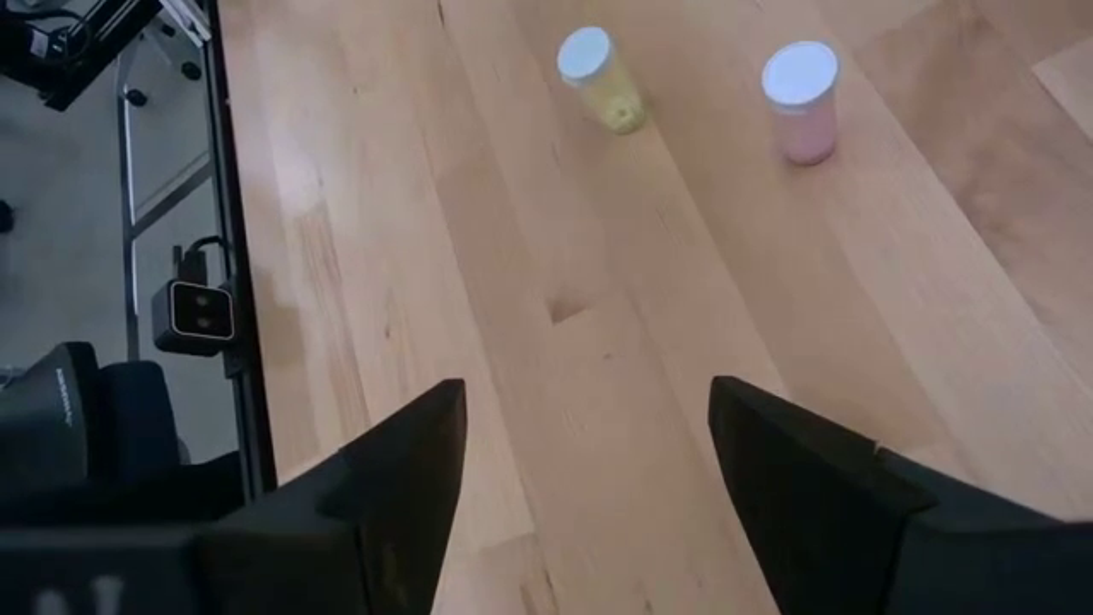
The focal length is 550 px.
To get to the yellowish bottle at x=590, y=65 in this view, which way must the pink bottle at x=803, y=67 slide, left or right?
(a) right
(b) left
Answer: (b)
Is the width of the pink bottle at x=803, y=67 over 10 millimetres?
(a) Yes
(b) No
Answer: (a)
